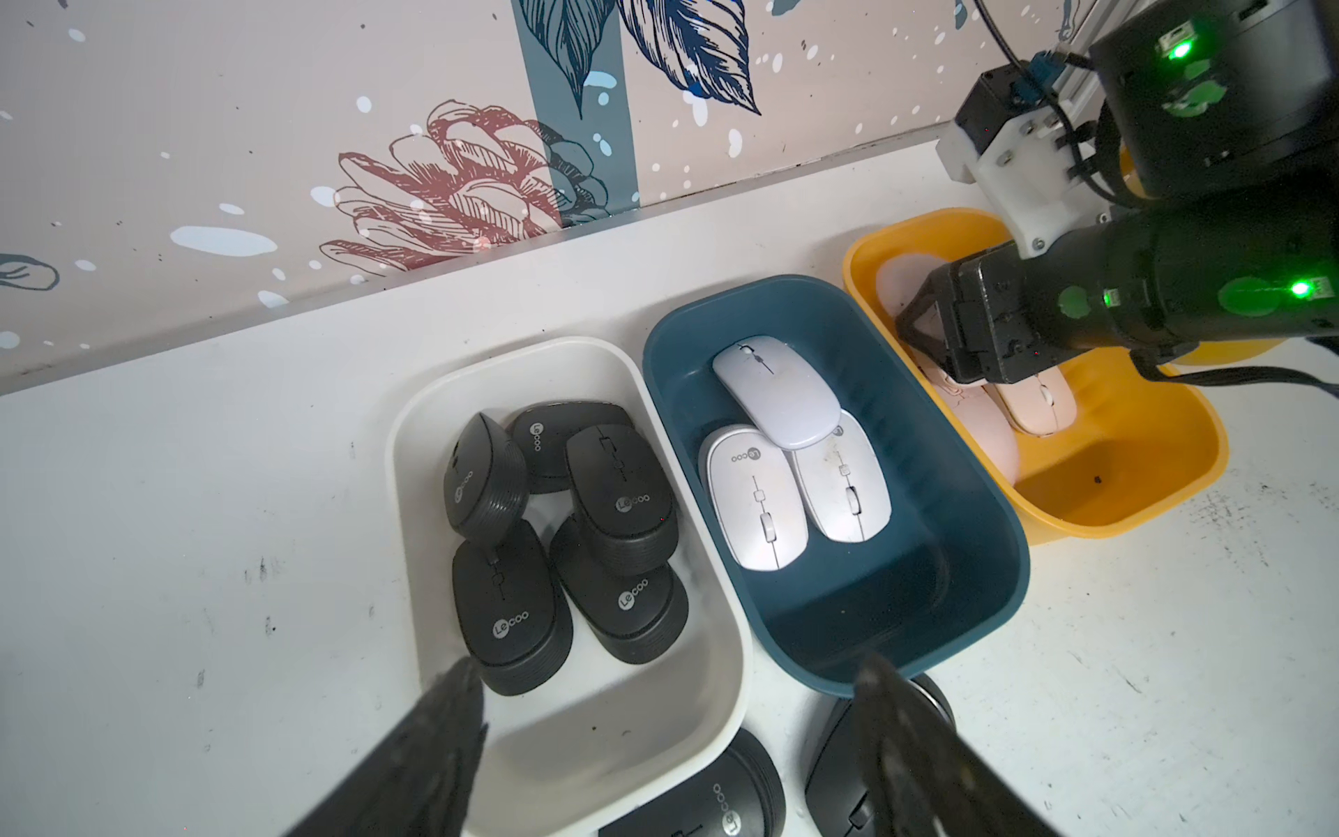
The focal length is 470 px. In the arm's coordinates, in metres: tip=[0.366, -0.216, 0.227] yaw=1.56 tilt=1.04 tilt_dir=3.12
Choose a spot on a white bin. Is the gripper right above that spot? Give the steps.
White bin: at (617, 725)
Spot straight below the gripper: (661, 710)
Gap right in the picture ~ -0.025 m
Gap up in the picture ~ -0.006 m
Picture right, in the arm's axes = (cos(yaw), sin(yaw)) = (cos(1.56), sin(1.56)) = (0.011, 1.000)
Picture up, in the arm's axes = (-sin(yaw), cos(yaw)) = (-1.000, 0.011)
Move = gap right * picture right + gap up * picture up = -0.025 * (0.011, 1.000) + (-0.006) * (-1.000, 0.011) = (0.006, -0.025) m
Goal = tip + move = (0.366, -0.216) + (0.006, -0.025) = (0.372, -0.241) m
Length of the move = sqrt(0.006**2 + (-0.025)**2) = 0.026 m
Lined up (within 0.02 m)? 0.026 >= 0.02, so no
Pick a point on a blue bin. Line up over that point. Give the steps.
Blue bin: at (942, 579)
Spot straight below the gripper: (661, 710)
Gap right in the picture ~ 0.183 m
Gap up in the picture ~ 0.067 m
Picture right, in the arm's axes = (cos(yaw), sin(yaw)) = (cos(1.56), sin(1.56)) = (0.011, 1.000)
Picture up, in the arm's axes = (-sin(yaw), cos(yaw)) = (-1.000, 0.011)
Move = gap right * picture right + gap up * picture up = 0.183 * (0.011, 1.000) + 0.067 * (-1.000, 0.011) = (-0.065, 0.184) m
Goal = tip + move = (0.366, -0.216) + (-0.065, 0.184) = (0.301, -0.032) m
Length of the move = sqrt((-0.065)**2 + 0.184**2) = 0.195 m
Lined up to begin with (within 0.02 m)? 0.195 >= 0.02, so no
